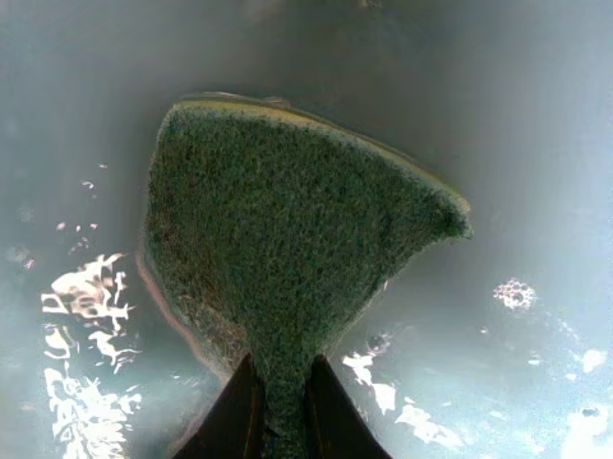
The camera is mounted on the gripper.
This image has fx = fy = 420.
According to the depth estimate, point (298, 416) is 79 mm from the camera.
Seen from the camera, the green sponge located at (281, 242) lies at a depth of 83 mm.
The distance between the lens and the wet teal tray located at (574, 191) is 97 mm.
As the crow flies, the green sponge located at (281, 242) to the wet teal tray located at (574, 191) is 68 mm.
